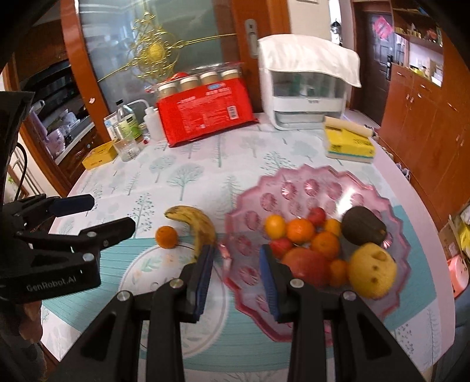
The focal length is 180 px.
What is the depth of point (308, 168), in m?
0.29
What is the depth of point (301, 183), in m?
0.29
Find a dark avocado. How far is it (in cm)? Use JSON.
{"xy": [362, 224], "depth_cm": 20.1}
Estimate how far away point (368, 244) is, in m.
0.18
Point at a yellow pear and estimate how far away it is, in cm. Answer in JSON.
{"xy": [371, 271], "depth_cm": 14.5}
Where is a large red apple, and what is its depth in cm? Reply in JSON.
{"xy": [307, 263], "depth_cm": 19.3}
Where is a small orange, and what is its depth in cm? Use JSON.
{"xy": [166, 236], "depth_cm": 28.3}
